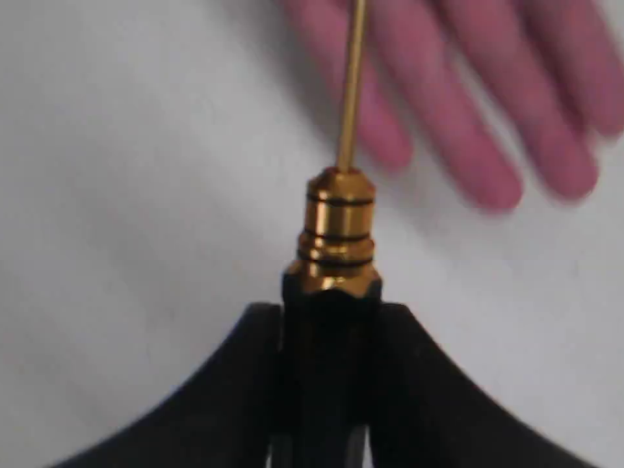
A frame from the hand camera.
the surface at (34, 316) z distance from camera: 265 millimeters.
distance from the surface at (581, 82) to the surface at (47, 251): 227 millimeters.
depth excess of the surface at (26, 189) over the surface at (581, 82): 98 millimeters.
depth reading for the surface at (49, 277): 266 millimeters.
